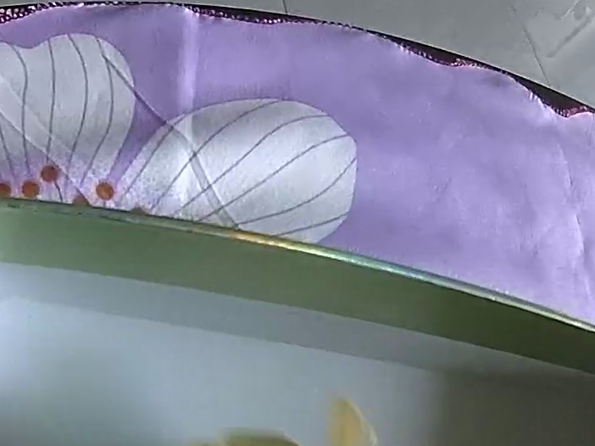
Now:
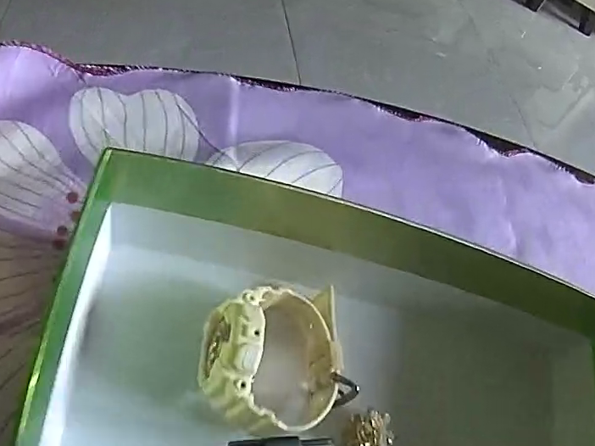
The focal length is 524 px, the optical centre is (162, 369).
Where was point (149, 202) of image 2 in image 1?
[33, 259]
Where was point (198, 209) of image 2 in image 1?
[112, 266]
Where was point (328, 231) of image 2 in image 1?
[346, 298]
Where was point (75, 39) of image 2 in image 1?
out of view
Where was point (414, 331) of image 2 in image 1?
[459, 401]
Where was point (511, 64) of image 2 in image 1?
out of view
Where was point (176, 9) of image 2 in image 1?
out of view
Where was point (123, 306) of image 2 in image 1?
[19, 403]
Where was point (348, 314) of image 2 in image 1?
[367, 386]
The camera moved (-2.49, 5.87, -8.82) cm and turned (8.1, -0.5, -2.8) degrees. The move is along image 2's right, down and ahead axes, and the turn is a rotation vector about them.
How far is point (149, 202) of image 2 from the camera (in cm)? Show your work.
In image 1: (33, 259)
Lens distortion: too large to triangulate
Depth ~ 21.1 cm
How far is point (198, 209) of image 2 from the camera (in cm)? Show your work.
In image 1: (112, 266)
Lens distortion: small
Without the rotation = (112, 266) rotated by (-8.1, 0.5, 2.8) degrees = (121, 339)
Disparity in y = 339 - 209 = 130 px
Pixels from centre = 339 - 369 = -30 px
Depth = (focal length * move down - pixels from centre * move ahead) / disparity = (524 * 5.87 - (-30) * (-8.82)) / 130 = (3075.88 - 264.6) / 130 = 2811.28 / 130 = 21.6 cm
